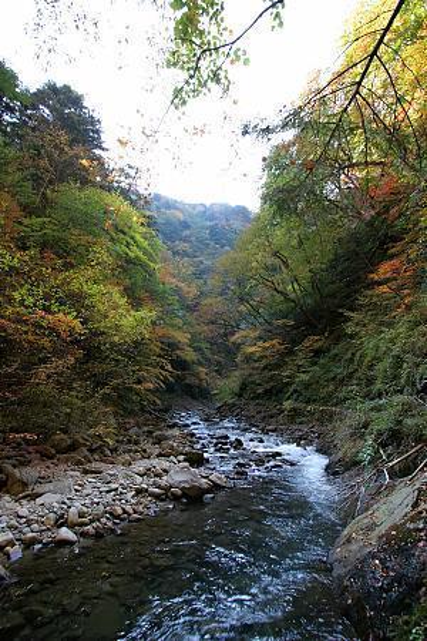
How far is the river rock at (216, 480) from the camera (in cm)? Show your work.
Edge pixels: (208, 476), (227, 484)
Physical span ≈ 35.0 cm
Apparent span = √((227 - 208)² + (484 - 476)²) = 21 px
Focal length ≈ 380 px
Depth = focal length · physical span / apparent span = 380 · 35.0 / 21 = 633.3 cm
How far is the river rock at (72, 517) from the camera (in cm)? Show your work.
Edge pixels: (72, 507), (72, 527)
Physical span ≈ 24.8 cm
Apparent span = 527 - 507 = 20 px
Depth = focal length · physical span / apparent span = 380 · 24.8 / 20 = 471.2 cm
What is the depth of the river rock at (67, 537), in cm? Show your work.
Edge pixels: (54, 539), (77, 539)
Physical span ≈ 26.2 cm
Apparent span = 77 - 54 = 23 px
Depth = focal length · physical span / apparent span = 380 · 26.2 / 23 = 432.9 cm
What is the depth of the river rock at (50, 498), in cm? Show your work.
Edge pixels: (35, 501), (61, 496)
Physical span ≈ 35.4 cm
Apparent span = √((61 - 35)² + (501 - 496)²) = 26 px
Depth = focal length · physical span / apparent span = 380 · 35.4 / 26 = 517.4 cm
